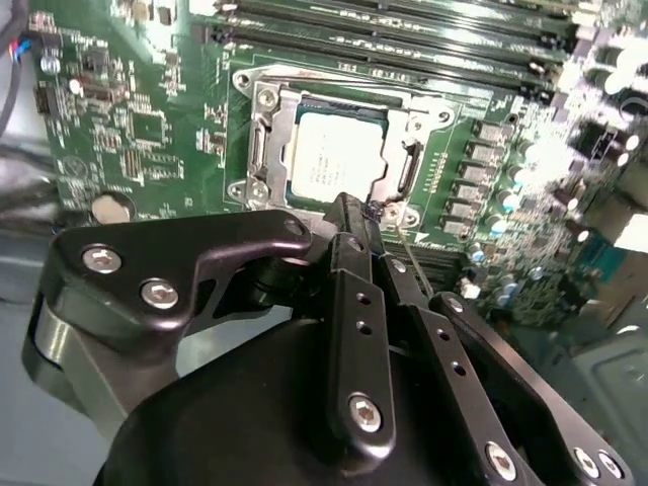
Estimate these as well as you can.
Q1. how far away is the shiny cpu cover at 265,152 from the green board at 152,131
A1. Roughly 0.057 meters

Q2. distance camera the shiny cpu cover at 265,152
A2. Roughly 0.193 meters

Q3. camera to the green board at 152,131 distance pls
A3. Roughly 0.195 meters

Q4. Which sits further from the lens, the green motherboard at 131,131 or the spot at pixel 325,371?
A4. The green motherboard at 131,131

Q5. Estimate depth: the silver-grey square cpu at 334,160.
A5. Roughly 0.192 meters

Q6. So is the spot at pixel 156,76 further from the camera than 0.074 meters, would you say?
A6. Yes

